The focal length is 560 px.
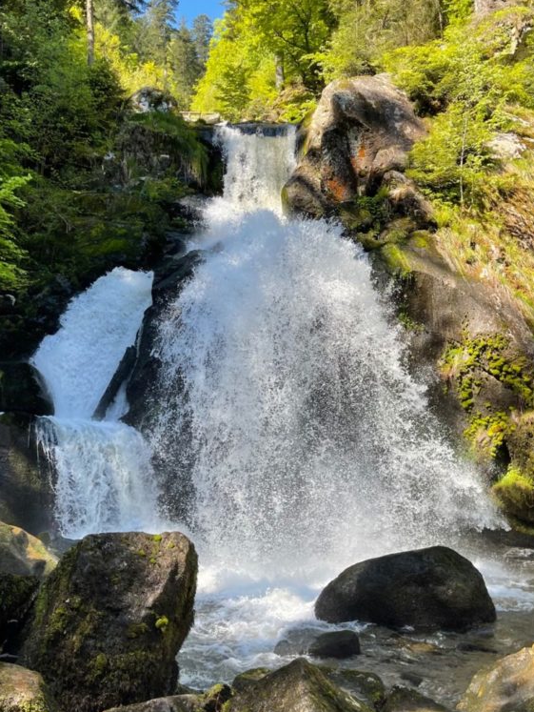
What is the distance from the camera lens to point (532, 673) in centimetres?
509

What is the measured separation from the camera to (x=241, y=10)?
94.0 ft

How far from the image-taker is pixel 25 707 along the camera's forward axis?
10.6 feet

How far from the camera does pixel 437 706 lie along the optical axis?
14.9 ft

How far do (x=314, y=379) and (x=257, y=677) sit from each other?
8432 millimetres

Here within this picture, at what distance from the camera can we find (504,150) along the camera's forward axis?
15.0 metres

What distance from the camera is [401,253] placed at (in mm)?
13745

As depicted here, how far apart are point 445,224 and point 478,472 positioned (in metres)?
6.29

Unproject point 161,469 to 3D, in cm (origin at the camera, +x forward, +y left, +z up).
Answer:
(1212, 228, -243)

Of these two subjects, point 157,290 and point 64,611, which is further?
point 157,290

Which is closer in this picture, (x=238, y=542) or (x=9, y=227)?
(x=238, y=542)

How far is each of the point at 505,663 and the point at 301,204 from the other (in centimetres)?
1350

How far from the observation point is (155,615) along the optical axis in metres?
4.43

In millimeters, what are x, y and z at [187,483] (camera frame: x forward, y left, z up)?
(12001, 1690, -2703)

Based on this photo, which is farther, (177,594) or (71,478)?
(71,478)

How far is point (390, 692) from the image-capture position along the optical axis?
196 inches

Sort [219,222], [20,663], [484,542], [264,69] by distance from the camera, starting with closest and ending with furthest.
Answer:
1. [20,663]
2. [484,542]
3. [219,222]
4. [264,69]

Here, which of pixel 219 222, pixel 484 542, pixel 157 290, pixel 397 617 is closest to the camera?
pixel 397 617

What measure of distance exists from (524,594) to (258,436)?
5.75 meters

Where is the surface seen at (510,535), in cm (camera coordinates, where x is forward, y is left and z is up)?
(1108, -473, -346)

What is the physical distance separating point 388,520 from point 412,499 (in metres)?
0.69

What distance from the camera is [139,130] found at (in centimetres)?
2114

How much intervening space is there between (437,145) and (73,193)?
11.8 m
